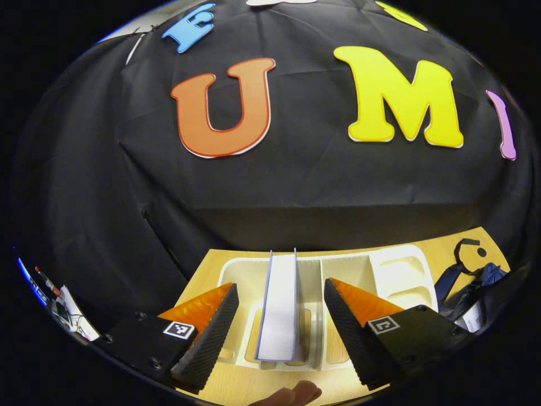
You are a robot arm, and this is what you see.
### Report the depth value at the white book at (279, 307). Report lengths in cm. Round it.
14 centimeters

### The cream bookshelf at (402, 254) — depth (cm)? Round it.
22 centimeters

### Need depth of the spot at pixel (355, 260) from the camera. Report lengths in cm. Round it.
25 centimeters

